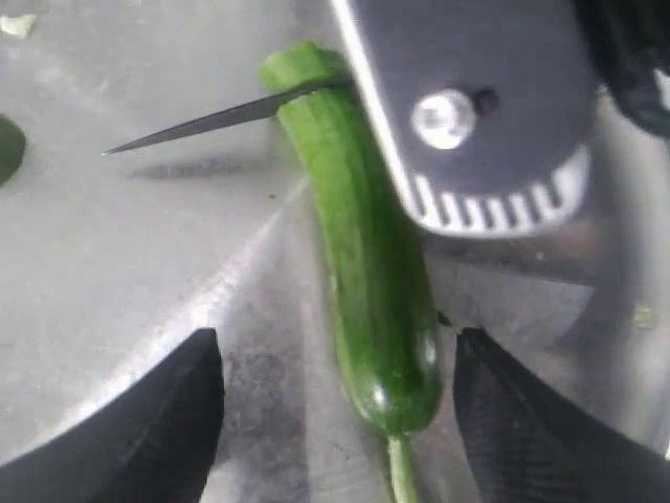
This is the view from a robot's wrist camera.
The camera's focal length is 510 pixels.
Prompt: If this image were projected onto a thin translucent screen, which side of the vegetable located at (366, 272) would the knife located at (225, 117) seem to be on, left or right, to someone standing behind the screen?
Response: Right

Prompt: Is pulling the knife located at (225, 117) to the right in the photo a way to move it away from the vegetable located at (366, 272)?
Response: No

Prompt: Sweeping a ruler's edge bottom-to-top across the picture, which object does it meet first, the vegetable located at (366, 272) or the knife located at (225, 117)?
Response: The vegetable

